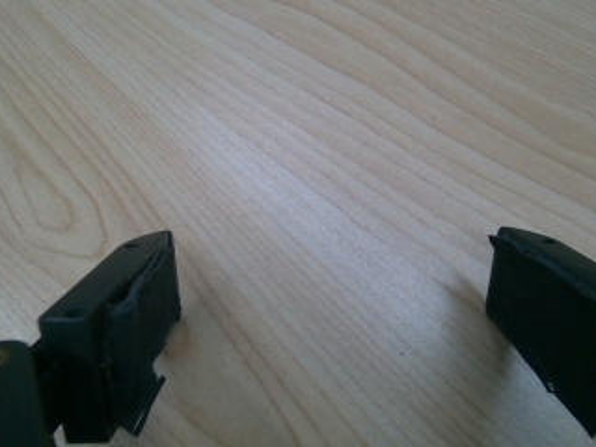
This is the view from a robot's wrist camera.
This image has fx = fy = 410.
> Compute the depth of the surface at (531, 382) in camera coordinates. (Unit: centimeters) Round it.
10
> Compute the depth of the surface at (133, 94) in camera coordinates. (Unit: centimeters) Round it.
14
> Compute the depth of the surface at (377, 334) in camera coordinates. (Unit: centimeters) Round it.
11
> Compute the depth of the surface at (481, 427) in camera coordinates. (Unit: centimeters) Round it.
10
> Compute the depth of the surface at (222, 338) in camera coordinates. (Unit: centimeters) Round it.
11
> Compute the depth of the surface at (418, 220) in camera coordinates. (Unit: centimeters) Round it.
12
